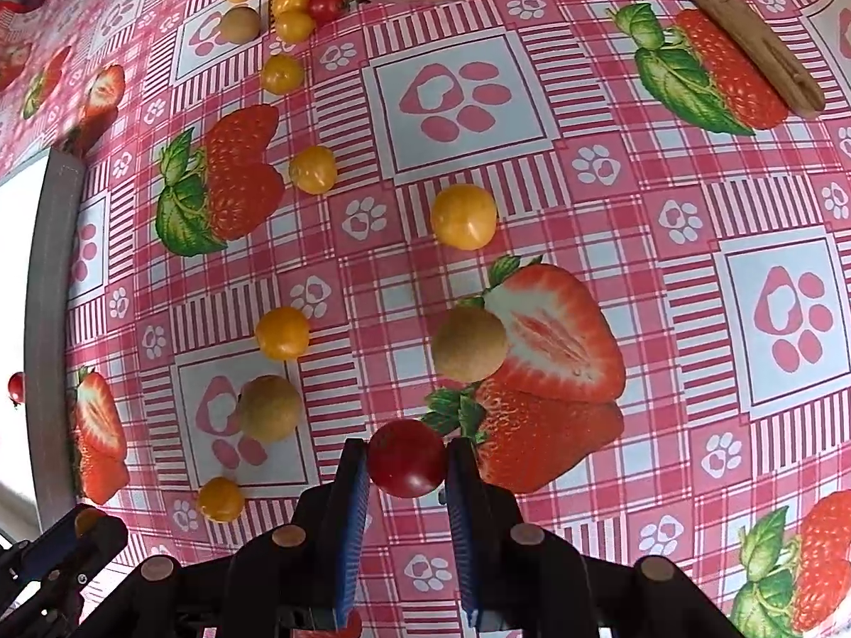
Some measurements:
Query: Based on the photo, is the yellow tomato located at x=464, y=212 too wide to grip with fingers that open to 10 millimetres? Answer yes or no.
Result: yes
Query: On the screen, which way vertically is the yellow tomato located at x=464, y=212 from the round brown fruit located at x=468, y=347? Up or down?
Result: up
Query: Is the round brown fruit located at x=468, y=347 wider than 60 millimetres in width? Answer yes or no.
Result: no
Query: With the red tomato located at x=405, y=449 as the reference, is the yellow tomato located at x=464, y=212 down or up on screen?
Result: up
